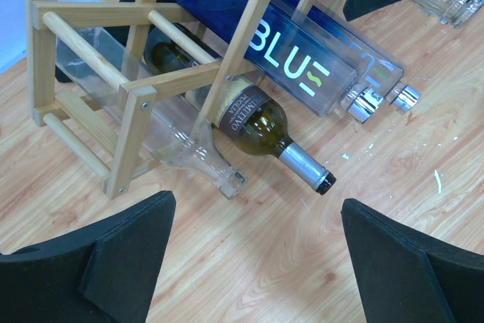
- Any idea how wide the silver cap at (369, 100) is in cm? A rough figure will do.
- 2 cm.
- I need the actual distance from the green wine bottle at (250, 119) to the wine rack at (54, 17), not the on-screen one. Measure in cm. A rough figure will do.
- 20 cm.
- Quick question, how long is the silver cap at (369, 100) in cm? A rough figure will do.
- 3 cm.
